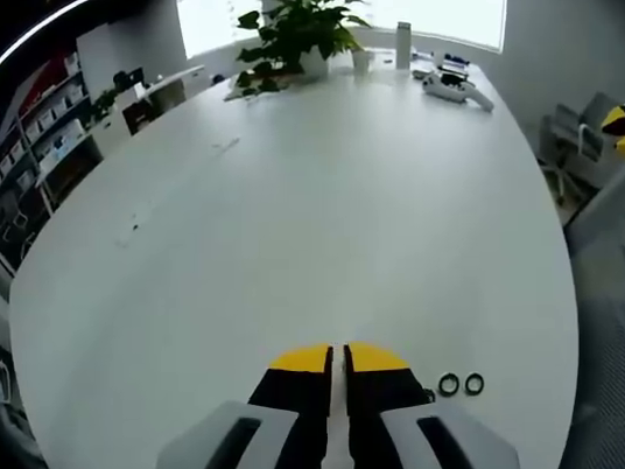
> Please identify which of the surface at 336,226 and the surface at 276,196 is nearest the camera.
The surface at 336,226
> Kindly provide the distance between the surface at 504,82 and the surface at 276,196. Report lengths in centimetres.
222 centimetres
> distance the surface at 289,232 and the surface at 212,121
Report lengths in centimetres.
47 centimetres
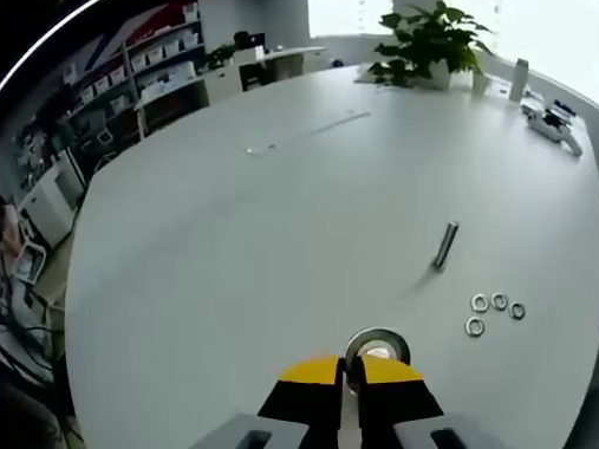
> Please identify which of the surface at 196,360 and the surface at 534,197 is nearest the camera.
The surface at 196,360
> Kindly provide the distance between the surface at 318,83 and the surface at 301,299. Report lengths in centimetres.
84 centimetres
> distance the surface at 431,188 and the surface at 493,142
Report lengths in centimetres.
28 centimetres
